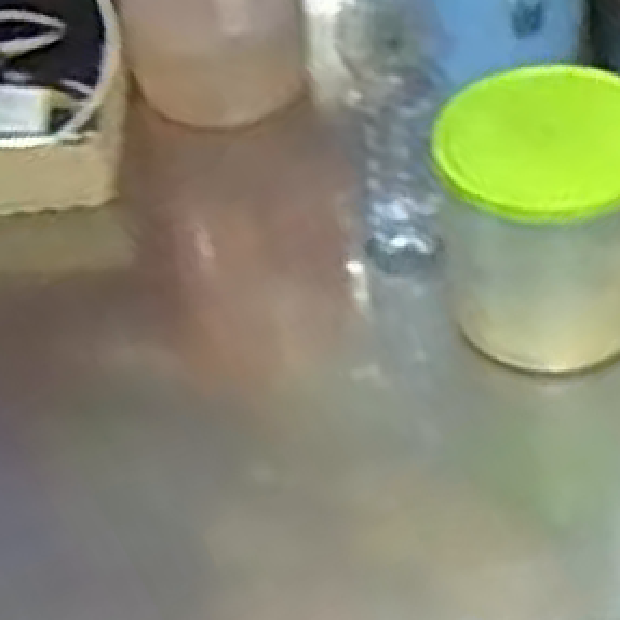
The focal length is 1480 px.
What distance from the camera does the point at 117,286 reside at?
48.02 inches

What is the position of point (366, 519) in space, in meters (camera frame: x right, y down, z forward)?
(0.052, 0.195, 1.365)

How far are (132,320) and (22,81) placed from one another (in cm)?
21.9

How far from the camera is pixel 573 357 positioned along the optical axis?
0.94m

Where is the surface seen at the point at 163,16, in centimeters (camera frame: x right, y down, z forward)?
(-11.2, -22.5, 115.7)

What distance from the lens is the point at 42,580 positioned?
51.42 inches

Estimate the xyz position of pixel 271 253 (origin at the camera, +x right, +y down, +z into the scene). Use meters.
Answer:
(-0.033, -0.048, 1.280)

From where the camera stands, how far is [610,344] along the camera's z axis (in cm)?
93.9

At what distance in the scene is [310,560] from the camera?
1348 millimetres

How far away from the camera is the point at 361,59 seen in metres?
1.00

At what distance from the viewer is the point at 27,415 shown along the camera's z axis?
1.17 m

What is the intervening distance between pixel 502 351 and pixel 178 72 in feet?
1.33

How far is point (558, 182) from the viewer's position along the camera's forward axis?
859 mm

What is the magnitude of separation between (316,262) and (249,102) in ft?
0.52

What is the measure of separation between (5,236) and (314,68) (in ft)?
0.93
